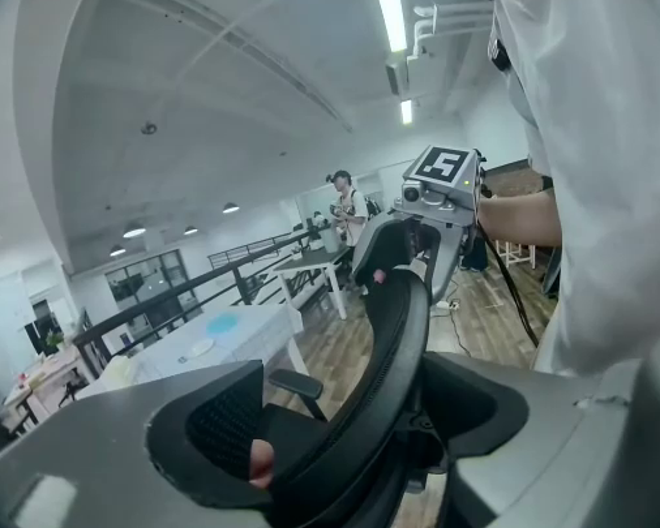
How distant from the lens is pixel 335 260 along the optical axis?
8.512 ft

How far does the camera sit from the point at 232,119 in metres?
3.395

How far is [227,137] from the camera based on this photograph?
4020 millimetres

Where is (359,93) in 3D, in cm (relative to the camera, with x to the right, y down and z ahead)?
(64.0, -382.8, 352.7)

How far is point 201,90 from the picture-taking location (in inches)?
88.55

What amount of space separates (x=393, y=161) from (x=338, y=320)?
17.756 feet

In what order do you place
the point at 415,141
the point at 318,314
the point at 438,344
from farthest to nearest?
the point at 415,141, the point at 318,314, the point at 438,344

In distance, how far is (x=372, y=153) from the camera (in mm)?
5802

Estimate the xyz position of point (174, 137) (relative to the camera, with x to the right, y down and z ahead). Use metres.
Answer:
(-3.324, -2.640, 3.099)

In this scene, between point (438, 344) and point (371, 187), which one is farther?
point (371, 187)

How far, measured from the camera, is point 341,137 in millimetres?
5806

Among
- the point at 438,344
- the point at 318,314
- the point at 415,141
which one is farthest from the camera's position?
the point at 415,141

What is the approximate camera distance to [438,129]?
15.896 ft

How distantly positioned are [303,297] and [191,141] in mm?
4318

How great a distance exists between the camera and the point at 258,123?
3.905 m

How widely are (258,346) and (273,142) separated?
585.8cm

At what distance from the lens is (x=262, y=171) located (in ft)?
20.516

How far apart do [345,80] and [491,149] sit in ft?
12.275

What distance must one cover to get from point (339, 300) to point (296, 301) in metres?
1.065

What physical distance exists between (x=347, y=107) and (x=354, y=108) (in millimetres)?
220

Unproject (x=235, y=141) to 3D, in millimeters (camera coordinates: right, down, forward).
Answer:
(-2466, -3151, 4317)

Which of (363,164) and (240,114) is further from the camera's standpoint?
(363,164)

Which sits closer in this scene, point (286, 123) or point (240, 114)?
point (240, 114)
